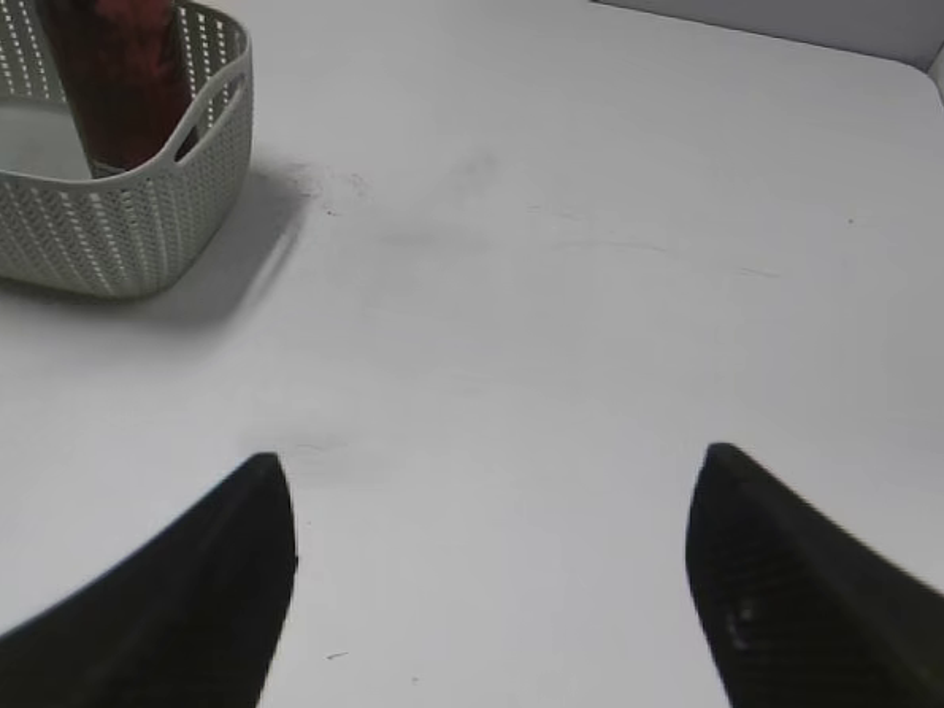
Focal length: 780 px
### What is the full left/right, up/down, forward/back move of the jaws toward the can in centimeters?
left 16.6 centimetres, up 4.2 centimetres and forward 27.5 centimetres

### how far r the fingers from the basket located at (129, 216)
Answer in centimeters.
27.9 centimetres

